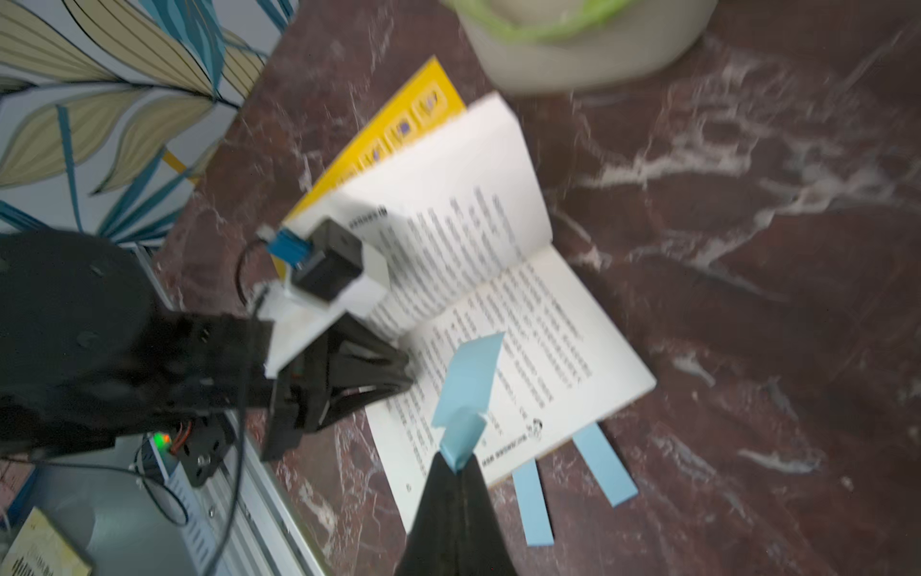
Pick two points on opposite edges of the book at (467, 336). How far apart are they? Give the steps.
Actual span ~ 21.6 cm
Endpoints: (376, 164), (532, 458)
Span in pixels = sqrt((532 - 376)**2 + (458 - 164)**2) = 333 px
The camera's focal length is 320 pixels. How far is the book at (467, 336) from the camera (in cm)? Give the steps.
Distance from the camera = focal length * actual span / span in pixels = 320 * 21.6 / 333 = 20.8 cm
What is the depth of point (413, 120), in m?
0.24
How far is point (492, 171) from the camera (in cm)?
18.4
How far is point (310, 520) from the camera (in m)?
0.31
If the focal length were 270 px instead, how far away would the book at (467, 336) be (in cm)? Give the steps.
Distance from the camera = focal length * actual span / span in pixels = 270 * 21.6 / 333 = 17.5 cm
